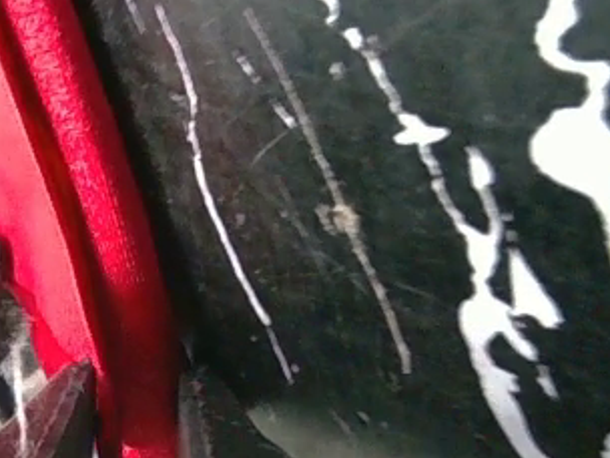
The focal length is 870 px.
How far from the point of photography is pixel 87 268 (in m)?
0.128

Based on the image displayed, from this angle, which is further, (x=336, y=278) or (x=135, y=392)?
(x=135, y=392)

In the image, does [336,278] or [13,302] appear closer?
[336,278]

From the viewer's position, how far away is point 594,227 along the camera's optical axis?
0.065 m

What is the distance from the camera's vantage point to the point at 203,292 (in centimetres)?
13.0

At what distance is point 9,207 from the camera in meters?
0.176

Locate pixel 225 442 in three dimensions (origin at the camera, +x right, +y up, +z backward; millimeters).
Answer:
(-10, -26, -102)

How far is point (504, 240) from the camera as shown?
0.073 metres

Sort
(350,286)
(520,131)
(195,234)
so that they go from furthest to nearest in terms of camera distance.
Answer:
(195,234), (350,286), (520,131)

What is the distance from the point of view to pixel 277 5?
79 mm

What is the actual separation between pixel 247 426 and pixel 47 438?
2.5cm

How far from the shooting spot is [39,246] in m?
0.170

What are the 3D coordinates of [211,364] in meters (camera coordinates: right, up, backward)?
(-0.016, -0.023, -0.144)

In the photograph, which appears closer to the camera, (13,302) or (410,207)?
(410,207)

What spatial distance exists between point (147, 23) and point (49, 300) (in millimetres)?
93

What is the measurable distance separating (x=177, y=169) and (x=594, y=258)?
6.1 cm

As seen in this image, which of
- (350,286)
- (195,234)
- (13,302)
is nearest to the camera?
(350,286)

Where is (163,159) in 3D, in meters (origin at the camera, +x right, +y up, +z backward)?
(-0.019, 0.009, -0.116)

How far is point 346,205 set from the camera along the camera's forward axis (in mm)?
88

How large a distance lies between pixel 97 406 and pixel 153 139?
4.9 centimetres

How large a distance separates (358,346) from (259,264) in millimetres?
17

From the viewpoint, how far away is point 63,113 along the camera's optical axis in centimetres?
11.5

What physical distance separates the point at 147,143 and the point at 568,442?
6.6 cm
